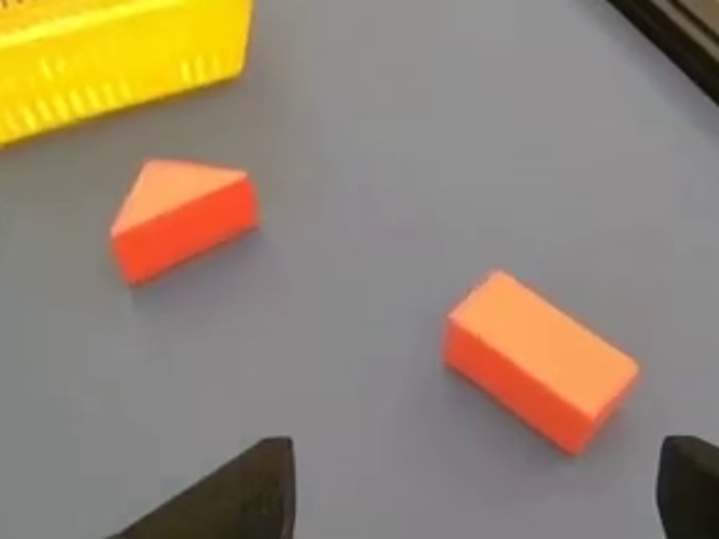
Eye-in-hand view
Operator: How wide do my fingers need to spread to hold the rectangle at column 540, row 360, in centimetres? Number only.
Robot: 3.9
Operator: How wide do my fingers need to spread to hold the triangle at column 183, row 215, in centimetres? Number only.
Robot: 5.4
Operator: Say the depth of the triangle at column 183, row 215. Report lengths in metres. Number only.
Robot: 0.298
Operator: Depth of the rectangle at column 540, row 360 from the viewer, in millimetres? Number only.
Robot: 265
